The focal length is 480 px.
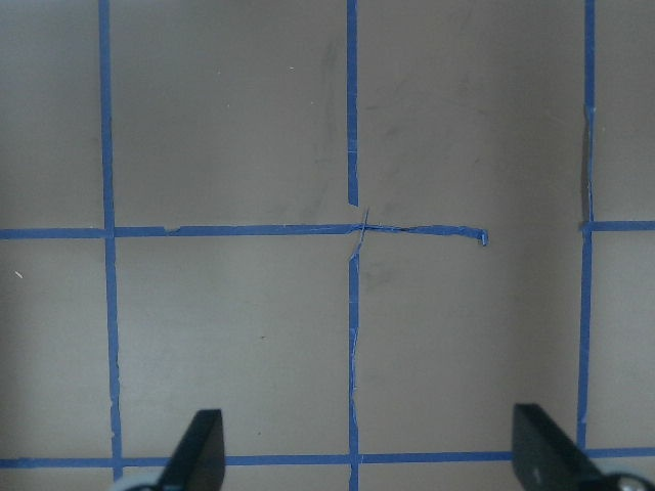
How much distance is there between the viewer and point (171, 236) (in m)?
0.479

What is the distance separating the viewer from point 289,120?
1.552ft

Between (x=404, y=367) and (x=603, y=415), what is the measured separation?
0.216 metres

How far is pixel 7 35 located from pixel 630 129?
24.74 inches

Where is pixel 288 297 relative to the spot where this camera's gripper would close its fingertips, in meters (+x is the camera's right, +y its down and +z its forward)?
(-0.054, -0.007, 0.324)

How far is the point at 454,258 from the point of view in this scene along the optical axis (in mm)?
484

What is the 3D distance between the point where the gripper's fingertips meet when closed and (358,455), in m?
0.372

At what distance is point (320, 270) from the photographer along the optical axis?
0.483 meters

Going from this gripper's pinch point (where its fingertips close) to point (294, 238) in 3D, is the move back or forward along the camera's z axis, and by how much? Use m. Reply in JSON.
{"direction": "forward", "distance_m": 0.320}

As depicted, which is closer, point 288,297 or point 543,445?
point 543,445

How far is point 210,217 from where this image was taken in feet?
1.570

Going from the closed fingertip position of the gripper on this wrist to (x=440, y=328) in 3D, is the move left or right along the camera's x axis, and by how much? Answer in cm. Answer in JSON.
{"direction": "right", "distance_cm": 10.3}

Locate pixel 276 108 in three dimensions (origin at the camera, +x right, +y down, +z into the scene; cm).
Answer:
(-5.2, -13.8, 47.2)

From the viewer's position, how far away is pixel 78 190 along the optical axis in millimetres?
475

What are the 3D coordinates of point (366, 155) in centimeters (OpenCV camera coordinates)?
(3.8, -9.2, 47.6)

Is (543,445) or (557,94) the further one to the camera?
(557,94)

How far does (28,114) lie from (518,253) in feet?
1.678

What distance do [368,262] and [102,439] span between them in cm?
33.1

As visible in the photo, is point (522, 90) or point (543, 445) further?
point (522, 90)

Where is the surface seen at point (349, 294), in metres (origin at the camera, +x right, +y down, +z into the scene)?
(0.021, 0.048, 0.485)

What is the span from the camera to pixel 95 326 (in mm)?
484

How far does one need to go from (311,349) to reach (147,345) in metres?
0.168

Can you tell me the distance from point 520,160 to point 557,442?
16.02 inches

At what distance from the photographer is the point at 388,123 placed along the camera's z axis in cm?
47.4

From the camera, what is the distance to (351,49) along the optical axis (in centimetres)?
46.9
